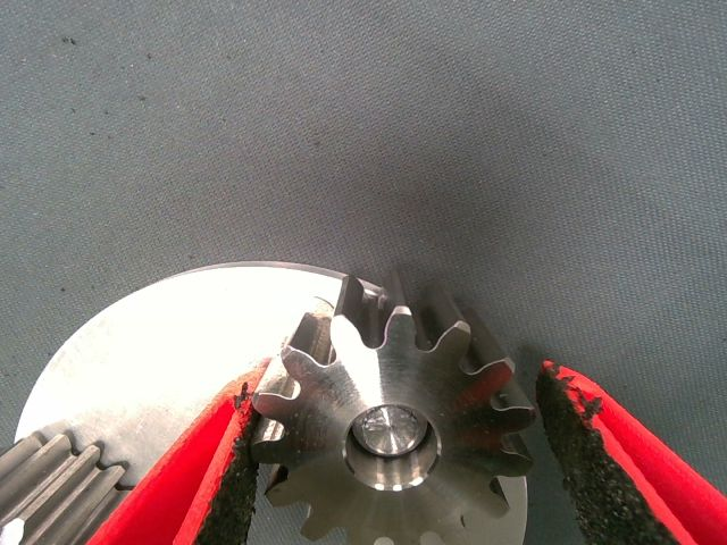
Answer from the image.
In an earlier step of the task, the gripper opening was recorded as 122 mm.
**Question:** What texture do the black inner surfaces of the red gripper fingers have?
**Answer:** The black surfaces are rough and worn, with ragged edges.

**Question:** How far back from the lens is the point at <282, 342> in m? Leave out the unit.
**Answer:** 0.10

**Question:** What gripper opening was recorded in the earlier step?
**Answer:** 122 mm

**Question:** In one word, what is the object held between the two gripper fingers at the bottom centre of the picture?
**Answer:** Gear

**Question:** Let me know the depth of the point at <493, 217>. Use m. Leave out the unit.
**Answer:** 0.10

**Question:** camera to the larger gear located at <387, 379> distance pls
Use m. Leave out the unit.
**Answer:** 0.07

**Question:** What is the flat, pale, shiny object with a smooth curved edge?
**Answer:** A round metal plate

